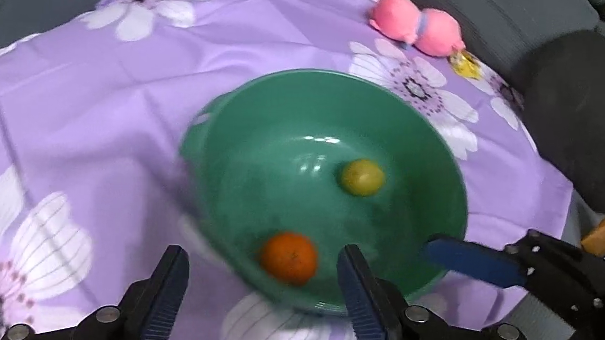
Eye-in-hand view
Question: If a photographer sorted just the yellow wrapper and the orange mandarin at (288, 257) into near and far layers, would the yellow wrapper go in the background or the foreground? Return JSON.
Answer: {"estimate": "the background"}

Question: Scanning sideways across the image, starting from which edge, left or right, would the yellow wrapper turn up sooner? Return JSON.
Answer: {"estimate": "right"}

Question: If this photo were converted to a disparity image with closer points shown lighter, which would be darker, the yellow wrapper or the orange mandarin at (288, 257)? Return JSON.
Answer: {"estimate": "the yellow wrapper"}

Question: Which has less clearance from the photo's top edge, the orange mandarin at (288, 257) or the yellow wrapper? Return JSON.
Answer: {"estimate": "the yellow wrapper"}

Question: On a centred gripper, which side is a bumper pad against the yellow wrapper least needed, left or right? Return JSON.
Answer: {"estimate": "left"}

